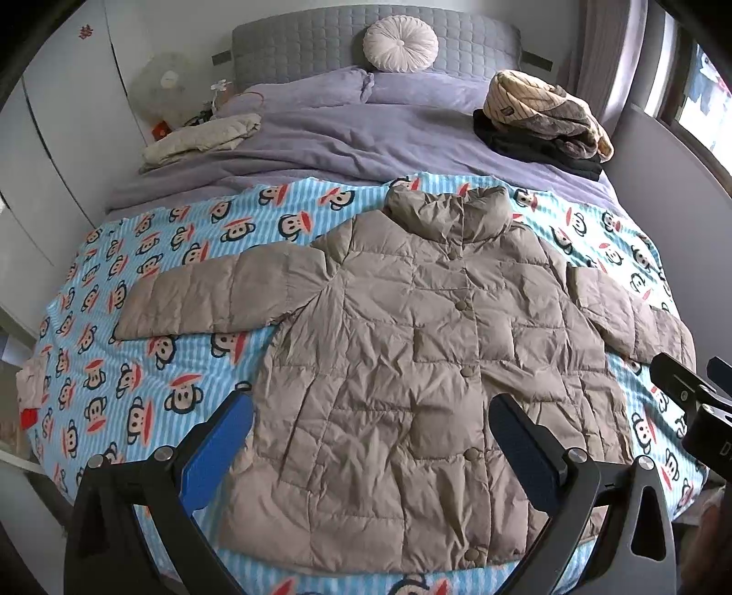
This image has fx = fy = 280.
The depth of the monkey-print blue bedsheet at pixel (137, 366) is 37.2 cm.
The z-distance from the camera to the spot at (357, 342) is 36.4 cm.
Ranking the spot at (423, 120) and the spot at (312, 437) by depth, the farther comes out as the spot at (423, 120).
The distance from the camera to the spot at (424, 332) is 36.8 cm.
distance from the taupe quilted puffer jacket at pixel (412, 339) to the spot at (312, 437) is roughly 17.7 cm
